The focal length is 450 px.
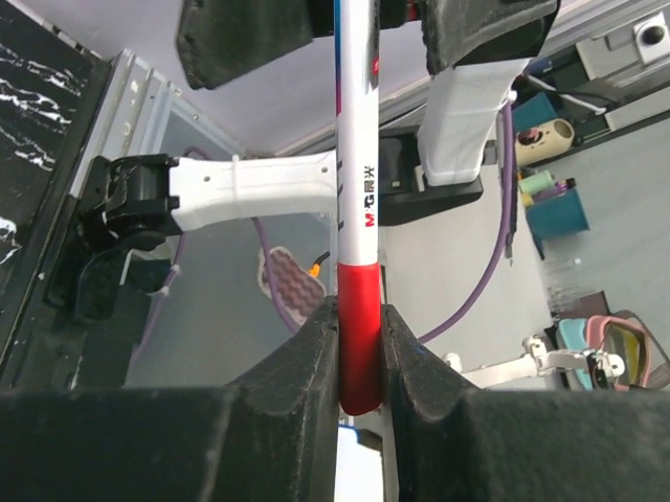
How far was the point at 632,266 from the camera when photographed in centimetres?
231.8

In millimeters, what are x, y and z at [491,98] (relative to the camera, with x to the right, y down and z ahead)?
(120, -116, 338)

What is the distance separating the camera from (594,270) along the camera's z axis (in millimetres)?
2410

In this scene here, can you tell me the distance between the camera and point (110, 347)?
52.5 cm

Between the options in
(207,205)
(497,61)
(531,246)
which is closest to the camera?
(497,61)

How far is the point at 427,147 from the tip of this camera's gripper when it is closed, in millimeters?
314

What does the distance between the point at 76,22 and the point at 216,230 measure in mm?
326

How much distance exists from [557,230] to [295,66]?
2.171m

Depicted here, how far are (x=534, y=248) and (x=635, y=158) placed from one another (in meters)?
0.916

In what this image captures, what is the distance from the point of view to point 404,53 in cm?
66.9

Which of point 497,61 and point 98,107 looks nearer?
point 497,61

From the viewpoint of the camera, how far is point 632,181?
97.39 inches

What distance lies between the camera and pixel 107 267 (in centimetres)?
54.4

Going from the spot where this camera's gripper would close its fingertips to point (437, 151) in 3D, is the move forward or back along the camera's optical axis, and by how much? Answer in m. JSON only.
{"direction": "forward", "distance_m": 0.263}

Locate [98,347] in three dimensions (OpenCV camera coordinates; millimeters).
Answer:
(-259, 107, 514)

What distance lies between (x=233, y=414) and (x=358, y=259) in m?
0.081

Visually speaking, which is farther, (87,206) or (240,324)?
(240,324)

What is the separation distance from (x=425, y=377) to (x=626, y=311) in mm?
2460

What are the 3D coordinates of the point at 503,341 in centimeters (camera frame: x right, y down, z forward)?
(81.3, 43.7, 212.6)

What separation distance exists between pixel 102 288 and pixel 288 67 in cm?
41.2

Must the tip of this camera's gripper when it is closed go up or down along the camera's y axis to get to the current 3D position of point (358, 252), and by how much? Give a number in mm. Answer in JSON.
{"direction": "up", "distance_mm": 19}

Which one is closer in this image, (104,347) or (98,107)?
(104,347)

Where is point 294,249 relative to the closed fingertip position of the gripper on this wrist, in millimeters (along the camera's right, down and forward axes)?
(-83, -22, 719)

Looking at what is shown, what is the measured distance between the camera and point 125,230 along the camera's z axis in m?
0.474

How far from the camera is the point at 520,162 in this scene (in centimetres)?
278.5

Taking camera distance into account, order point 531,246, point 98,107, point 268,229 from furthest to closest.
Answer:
point 531,246, point 268,229, point 98,107

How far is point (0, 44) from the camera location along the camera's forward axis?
52.9 centimetres
